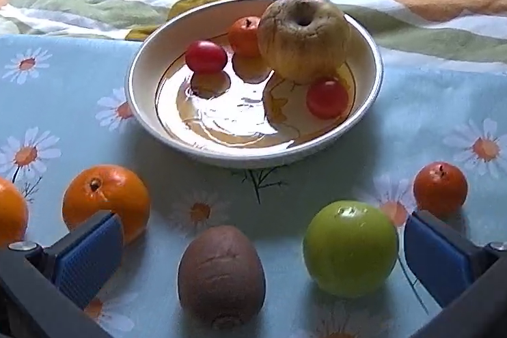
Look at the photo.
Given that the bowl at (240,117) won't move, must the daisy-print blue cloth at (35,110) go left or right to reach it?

Right.

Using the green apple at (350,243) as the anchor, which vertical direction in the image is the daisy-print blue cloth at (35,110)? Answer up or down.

Up.

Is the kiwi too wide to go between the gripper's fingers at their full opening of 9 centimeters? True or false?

False.

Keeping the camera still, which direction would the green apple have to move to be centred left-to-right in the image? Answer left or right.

Left.

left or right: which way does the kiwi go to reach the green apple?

Right.

